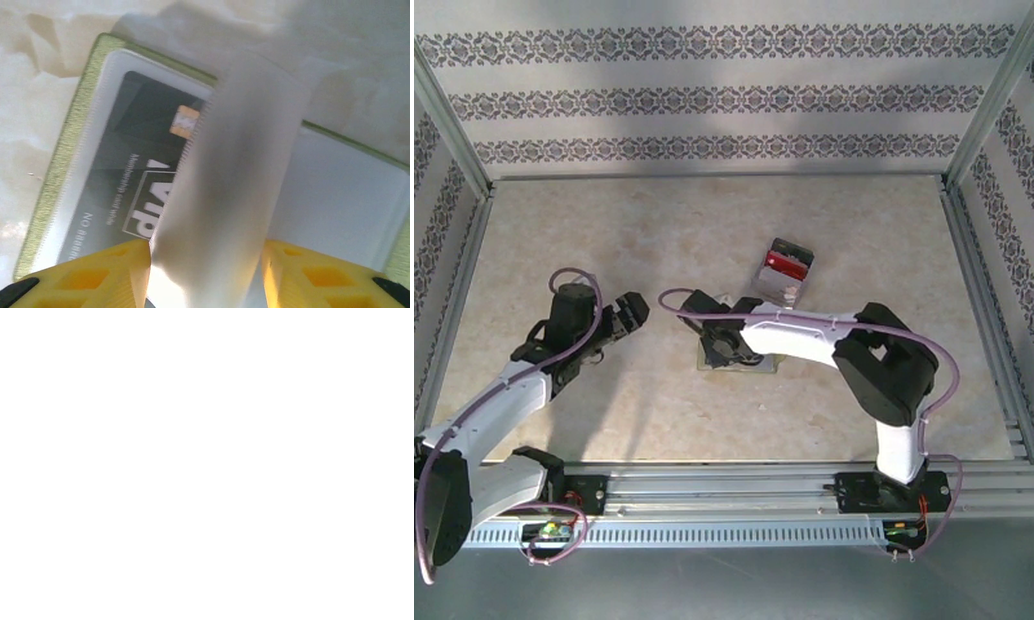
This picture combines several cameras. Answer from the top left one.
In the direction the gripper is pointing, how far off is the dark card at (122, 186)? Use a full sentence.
Looking down the gripper's axis, the fingertips are behind the dark card at (122, 186) by 1.2 centimeters.
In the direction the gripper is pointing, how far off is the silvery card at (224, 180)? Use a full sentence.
Looking down the gripper's axis, the fingertips are behind the silvery card at (224, 180) by 1.1 centimeters.
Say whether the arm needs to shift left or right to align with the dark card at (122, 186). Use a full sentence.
Compared with the jaws, the dark card at (122, 186) is off to the left.
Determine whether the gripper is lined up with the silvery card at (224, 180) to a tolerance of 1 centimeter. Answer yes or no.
no
